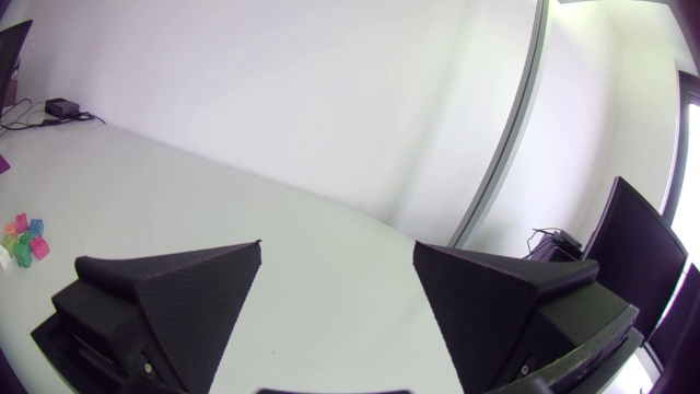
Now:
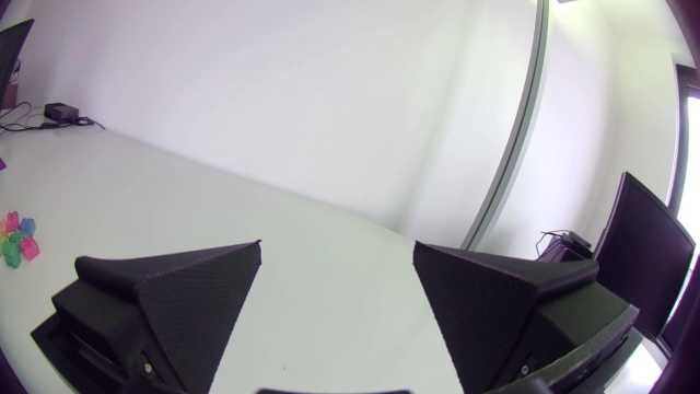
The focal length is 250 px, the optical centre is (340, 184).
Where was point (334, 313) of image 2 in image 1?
[322, 303]
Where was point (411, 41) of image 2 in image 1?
[407, 39]
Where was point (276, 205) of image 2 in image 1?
[272, 198]
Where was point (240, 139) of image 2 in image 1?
[237, 134]
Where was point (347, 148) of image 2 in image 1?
[341, 143]
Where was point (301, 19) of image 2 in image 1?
[298, 16]
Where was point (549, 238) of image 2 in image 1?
[540, 235]
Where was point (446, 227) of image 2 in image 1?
[437, 221]
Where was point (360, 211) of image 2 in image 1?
[353, 204]
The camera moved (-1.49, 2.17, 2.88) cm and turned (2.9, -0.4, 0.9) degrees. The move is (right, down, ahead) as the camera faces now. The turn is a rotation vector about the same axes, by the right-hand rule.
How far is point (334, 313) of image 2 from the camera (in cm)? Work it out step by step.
Match in image 1: (322, 303)
Lens distortion: too large to triangulate
Depth by eye ≈ 36.4 cm
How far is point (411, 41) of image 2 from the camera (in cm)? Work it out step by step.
Match in image 1: (407, 39)
Lens distortion: too large to triangulate
Depth by eye ≈ 70.3 cm
